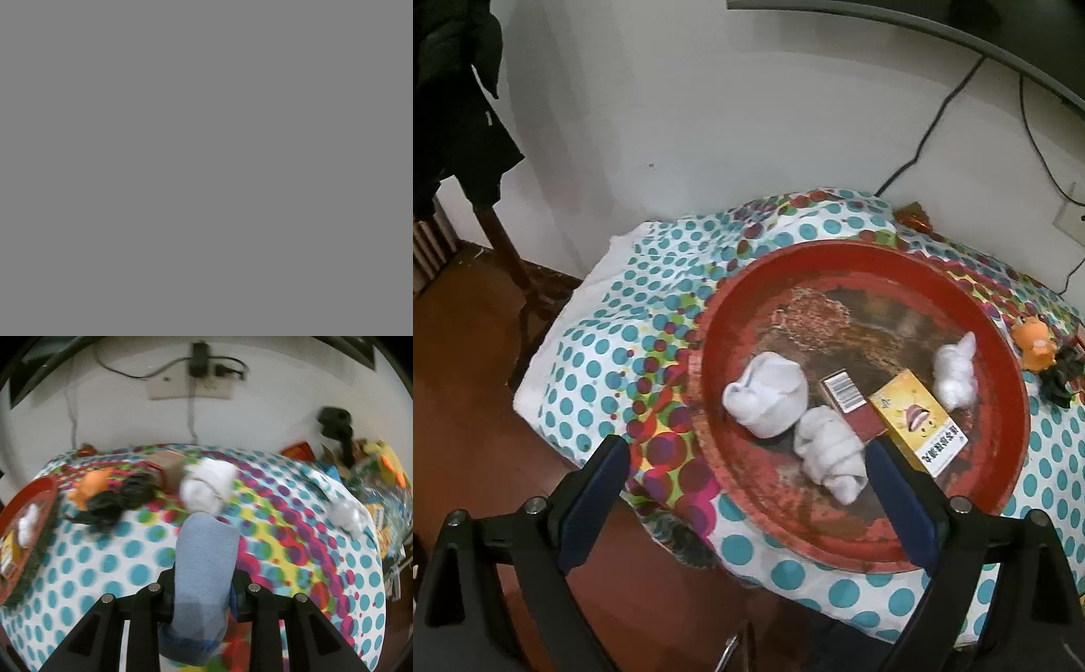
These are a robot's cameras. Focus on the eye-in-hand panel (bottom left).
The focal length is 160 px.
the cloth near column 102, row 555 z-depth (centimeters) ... 16
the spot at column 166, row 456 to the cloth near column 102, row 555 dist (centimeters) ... 16
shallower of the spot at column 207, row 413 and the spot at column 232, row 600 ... spot at column 232, row 600
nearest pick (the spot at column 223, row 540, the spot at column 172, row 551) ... spot at column 223, row 540
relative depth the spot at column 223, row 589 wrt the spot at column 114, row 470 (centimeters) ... -19
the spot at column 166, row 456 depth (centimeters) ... 21
